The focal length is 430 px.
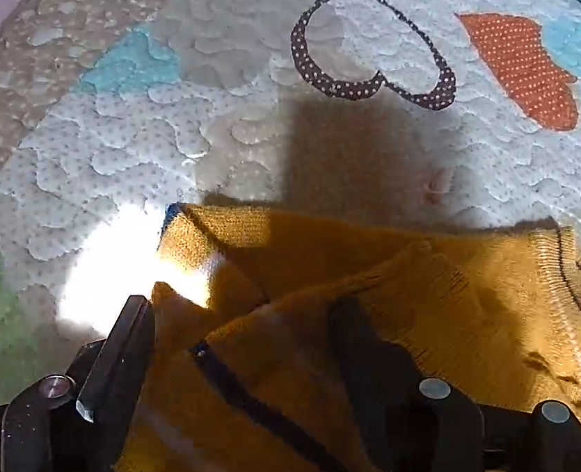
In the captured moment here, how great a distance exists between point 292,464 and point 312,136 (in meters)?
0.140

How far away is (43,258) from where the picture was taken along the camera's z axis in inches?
5.73

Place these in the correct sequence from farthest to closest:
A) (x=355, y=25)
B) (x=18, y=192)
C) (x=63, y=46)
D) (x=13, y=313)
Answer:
(x=355, y=25), (x=63, y=46), (x=18, y=192), (x=13, y=313)

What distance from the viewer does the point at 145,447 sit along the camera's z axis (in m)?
0.111

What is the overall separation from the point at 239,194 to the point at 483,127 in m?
0.143

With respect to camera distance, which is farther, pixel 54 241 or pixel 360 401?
pixel 54 241

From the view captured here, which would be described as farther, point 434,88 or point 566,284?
point 434,88

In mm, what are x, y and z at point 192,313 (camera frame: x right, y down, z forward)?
(-30, 24, 127)

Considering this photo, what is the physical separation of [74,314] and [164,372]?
0.047 metres

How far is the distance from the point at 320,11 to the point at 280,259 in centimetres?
18.7

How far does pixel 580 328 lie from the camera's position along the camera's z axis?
139mm

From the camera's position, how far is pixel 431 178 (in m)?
0.194

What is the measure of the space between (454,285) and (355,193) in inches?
2.58

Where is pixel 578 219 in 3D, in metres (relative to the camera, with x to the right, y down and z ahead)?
(0.156, -0.005, 0.192)

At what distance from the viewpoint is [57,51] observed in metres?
0.191

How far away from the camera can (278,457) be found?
0.371ft

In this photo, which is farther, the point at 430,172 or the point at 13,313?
the point at 430,172

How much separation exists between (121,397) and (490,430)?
0.076 metres

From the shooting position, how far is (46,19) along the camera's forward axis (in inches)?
7.90

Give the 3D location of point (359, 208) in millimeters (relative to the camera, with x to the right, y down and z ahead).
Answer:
(29, -11, 180)

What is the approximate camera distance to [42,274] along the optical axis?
142mm

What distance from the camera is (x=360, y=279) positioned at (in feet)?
0.429

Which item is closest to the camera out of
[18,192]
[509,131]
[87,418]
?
[87,418]
